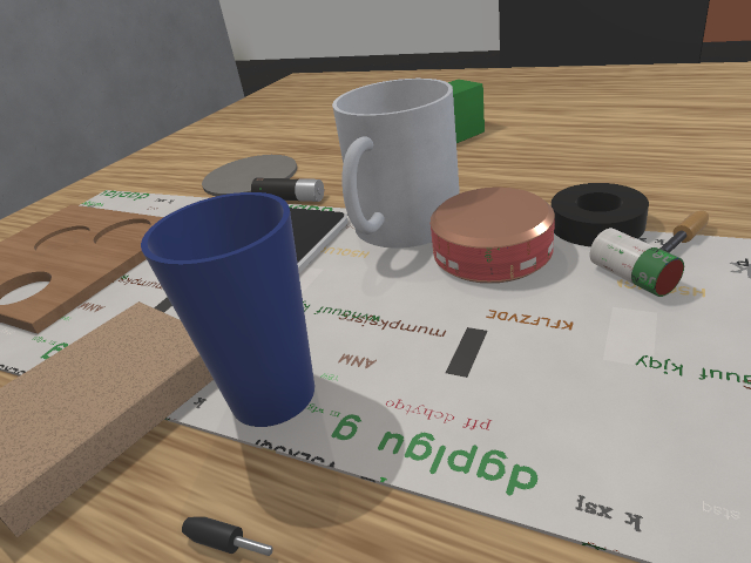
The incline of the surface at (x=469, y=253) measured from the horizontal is 90°.
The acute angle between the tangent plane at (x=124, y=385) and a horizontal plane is 0°.
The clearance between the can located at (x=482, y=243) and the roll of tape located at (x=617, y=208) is 1 centimetre.
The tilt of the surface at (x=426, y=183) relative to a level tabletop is 90°.
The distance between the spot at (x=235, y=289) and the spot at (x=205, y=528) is 10 centimetres.
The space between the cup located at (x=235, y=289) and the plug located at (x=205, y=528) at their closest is 6 centimetres.
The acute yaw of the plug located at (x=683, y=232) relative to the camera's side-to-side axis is 43°.
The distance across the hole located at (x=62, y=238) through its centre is 5 centimetres.
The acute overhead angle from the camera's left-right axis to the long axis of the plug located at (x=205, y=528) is 21°.
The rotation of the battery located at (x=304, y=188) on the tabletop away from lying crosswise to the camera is 21°.
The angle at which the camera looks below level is 33°.
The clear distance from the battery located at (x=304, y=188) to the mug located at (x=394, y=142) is 6 centimetres.
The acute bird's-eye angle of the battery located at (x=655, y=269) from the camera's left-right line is 61°.
